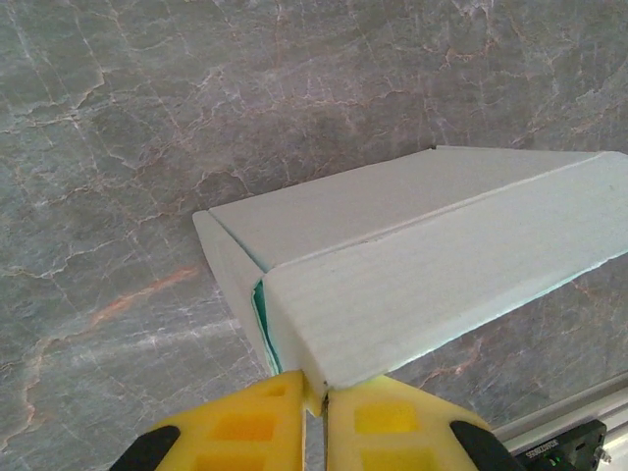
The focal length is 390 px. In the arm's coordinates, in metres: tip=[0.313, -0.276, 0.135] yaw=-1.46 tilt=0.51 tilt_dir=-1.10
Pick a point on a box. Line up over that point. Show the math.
Box: at (422, 255)
Where the gripper would land: (293, 354)
Error right in the image ≈ 0.036 m
Error up in the image ≈ 0.024 m
Image right, in the arm's axes = (cos(yaw), sin(yaw)) = (cos(-1.46), sin(-1.46)) = (0.111, -0.994)
Image up, in the arm's axes = (-sin(yaw), cos(yaw)) = (0.994, 0.111)
Move = error right × image right + error up × image up = 0.036 × (0.111, -0.994) + 0.024 × (0.994, 0.111) = (0.028, -0.033) m
Goal = tip + move = (0.313, -0.276) + (0.028, -0.033) = (0.341, -0.309) m
Distance to move = √(0.028² + (-0.033)²) = 0.043 m
Lined up before moving (within 0.02 m)? 0.043 ≥ 0.02, so no
